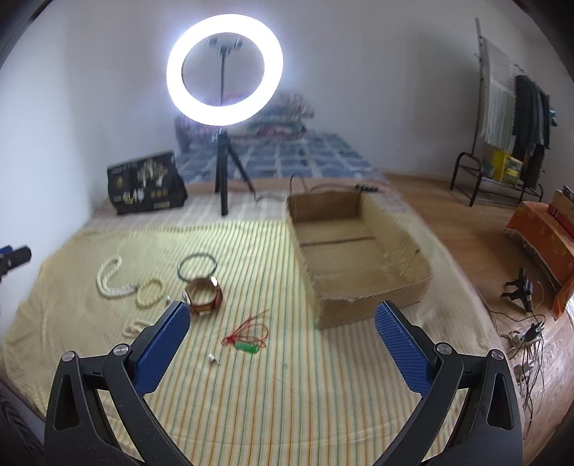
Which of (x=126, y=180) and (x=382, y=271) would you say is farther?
(x=126, y=180)

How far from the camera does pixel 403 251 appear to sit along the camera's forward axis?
1.040 feet

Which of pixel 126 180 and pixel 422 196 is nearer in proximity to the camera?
pixel 126 180

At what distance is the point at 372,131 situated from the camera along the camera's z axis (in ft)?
4.981

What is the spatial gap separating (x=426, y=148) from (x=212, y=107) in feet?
6.187

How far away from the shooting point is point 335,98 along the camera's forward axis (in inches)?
54.51

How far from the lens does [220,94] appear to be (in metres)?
0.394

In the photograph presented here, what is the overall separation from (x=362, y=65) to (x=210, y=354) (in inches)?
73.26

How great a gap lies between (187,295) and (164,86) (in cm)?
116.7

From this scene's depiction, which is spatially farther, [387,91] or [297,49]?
[387,91]

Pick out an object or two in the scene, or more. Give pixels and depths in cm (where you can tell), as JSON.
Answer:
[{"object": "watch", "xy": [203, 295], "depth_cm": 30.4}, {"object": "clothes rack", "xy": [509, 118]}, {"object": "red string", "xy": [247, 335]}]

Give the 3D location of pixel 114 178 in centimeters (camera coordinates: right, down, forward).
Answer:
(-47.7, -17.1, 47.5)

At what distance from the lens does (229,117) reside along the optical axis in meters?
0.424

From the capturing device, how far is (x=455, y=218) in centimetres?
111.3

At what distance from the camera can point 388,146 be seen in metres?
1.576

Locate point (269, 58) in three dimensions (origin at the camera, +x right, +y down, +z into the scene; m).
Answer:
(-0.027, -0.359, 0.331)

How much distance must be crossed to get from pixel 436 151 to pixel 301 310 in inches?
80.95

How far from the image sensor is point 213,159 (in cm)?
94.9
